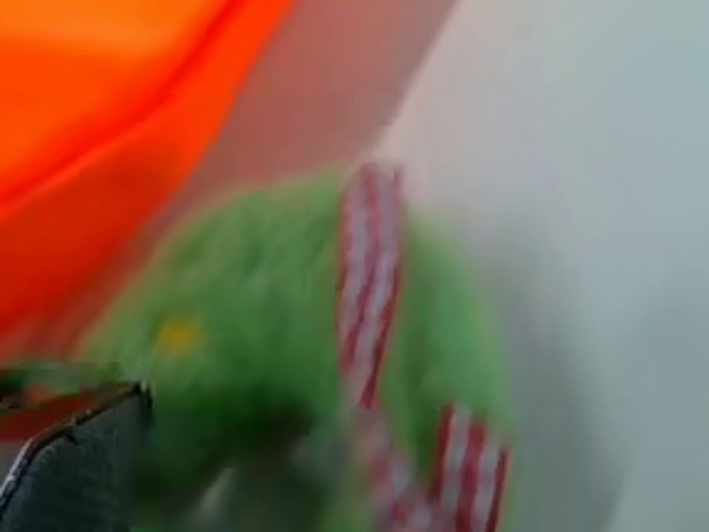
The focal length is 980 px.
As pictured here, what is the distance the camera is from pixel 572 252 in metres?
0.134

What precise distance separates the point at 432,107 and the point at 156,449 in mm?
69

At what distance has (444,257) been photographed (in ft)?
0.393

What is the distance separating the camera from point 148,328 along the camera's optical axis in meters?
0.121

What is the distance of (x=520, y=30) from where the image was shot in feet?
0.519

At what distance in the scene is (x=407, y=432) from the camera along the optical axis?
0.349 ft

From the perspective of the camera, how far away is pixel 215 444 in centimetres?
11.7

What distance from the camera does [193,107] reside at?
0.135 m

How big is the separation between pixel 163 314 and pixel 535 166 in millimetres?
58

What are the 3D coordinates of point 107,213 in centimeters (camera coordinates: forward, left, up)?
(13.3, 3.3, 0.7)

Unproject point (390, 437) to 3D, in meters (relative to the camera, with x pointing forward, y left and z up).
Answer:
(0.105, -0.004, -0.019)

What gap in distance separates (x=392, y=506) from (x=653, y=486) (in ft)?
0.112

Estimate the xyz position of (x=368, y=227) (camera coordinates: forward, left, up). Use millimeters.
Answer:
(118, -2, 4)

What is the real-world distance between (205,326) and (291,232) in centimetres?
1.6

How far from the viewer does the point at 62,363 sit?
0.410ft

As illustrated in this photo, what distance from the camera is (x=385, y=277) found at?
0.114 meters

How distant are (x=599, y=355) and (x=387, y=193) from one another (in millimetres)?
34
